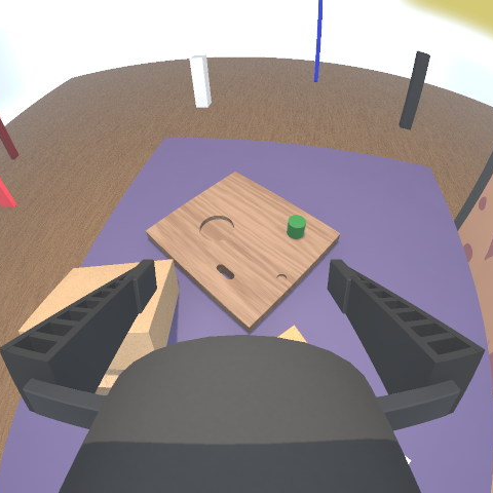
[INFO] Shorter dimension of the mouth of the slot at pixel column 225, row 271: 0.4 inches
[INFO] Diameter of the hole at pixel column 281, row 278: 0.4 inches
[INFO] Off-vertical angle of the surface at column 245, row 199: 90°
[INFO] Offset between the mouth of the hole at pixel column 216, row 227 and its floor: 0.3 inches
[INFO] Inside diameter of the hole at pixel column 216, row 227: 1.7 inches
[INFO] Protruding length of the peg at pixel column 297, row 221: 0.8 inches
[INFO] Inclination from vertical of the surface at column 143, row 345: 29°
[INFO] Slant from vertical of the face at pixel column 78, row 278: 61°
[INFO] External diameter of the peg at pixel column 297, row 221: 0.9 inches
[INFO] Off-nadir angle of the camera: 39°
